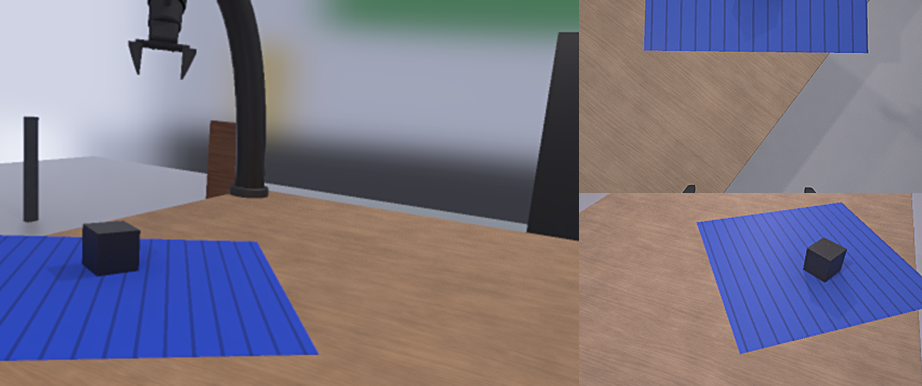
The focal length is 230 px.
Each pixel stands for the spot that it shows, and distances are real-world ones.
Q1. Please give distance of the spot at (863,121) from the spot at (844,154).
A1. 17.7 centimetres.

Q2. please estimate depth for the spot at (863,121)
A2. 108.4 centimetres.

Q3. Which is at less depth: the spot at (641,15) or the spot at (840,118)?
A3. The spot at (641,15).

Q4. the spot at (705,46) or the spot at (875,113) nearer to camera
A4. The spot at (705,46).

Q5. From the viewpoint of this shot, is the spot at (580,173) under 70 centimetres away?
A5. Yes.

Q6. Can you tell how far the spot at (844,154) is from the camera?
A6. 107.3 centimetres.

